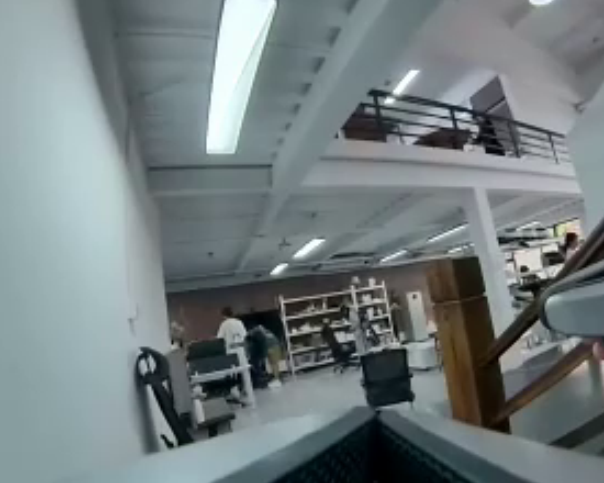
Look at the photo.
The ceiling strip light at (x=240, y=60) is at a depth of 4.4 ft.
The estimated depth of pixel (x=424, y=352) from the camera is 17.9 ft.
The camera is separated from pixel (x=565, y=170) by 15.3 ft.
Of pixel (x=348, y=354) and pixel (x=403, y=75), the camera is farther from pixel (x=348, y=354).
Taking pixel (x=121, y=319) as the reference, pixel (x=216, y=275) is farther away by 16.8 ft.
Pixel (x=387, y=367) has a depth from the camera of 10.7 ft.
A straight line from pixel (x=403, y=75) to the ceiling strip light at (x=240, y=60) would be 12.9 ft long.
